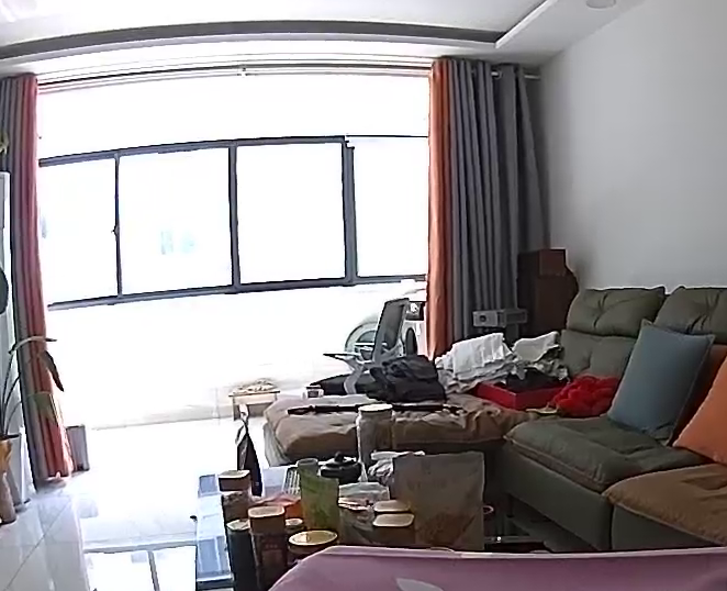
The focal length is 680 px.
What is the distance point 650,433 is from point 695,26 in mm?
1768

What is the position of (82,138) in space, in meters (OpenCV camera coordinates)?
(-2.017, -1.182, 4.505)

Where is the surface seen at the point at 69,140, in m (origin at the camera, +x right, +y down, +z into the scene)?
(-2.098, -1.172, 4.448)

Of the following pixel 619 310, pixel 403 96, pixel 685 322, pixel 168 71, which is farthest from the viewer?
pixel 403 96

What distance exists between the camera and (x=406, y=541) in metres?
1.018

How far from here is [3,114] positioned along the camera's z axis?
3.303m

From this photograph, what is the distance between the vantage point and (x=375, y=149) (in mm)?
5162

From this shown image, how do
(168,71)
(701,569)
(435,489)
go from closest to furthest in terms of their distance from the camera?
(701,569), (435,489), (168,71)

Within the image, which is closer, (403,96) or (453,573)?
(453,573)

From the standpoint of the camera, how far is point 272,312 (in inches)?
195.58

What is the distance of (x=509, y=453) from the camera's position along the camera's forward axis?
2.310m

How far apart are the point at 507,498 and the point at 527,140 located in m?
2.353

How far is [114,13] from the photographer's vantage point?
2.986m

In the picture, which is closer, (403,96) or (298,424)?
(298,424)

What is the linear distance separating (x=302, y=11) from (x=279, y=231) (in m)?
2.041

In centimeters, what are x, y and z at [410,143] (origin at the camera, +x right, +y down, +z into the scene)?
(34.3, -119.6, 520.3)

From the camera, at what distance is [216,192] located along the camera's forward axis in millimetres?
4905

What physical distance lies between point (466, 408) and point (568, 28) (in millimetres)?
2122

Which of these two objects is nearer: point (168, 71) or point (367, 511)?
point (367, 511)

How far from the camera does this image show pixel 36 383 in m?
3.272

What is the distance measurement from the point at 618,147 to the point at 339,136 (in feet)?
8.063

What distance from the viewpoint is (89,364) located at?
458.0 cm

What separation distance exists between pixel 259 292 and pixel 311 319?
0.431m
